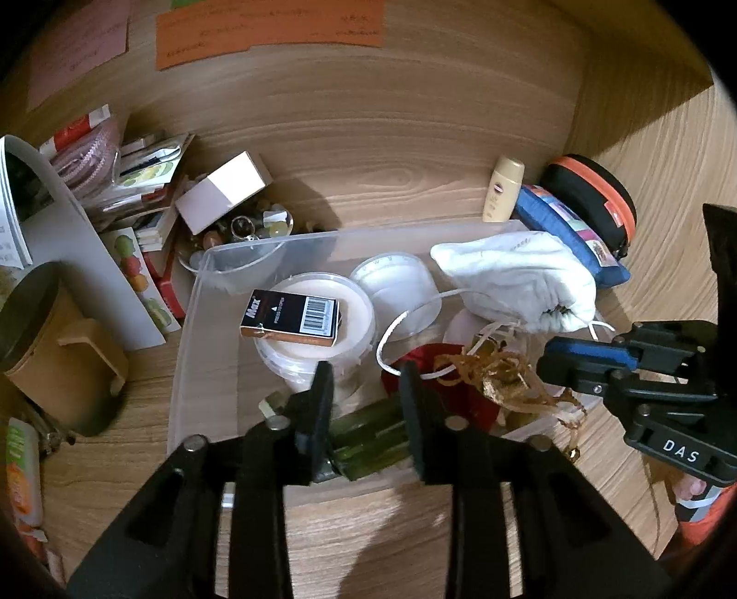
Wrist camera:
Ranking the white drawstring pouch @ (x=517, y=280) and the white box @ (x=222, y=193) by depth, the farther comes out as the white box.
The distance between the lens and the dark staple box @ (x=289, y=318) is 13.5 centimetres.
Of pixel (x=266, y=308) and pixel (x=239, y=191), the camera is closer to pixel (x=266, y=308).
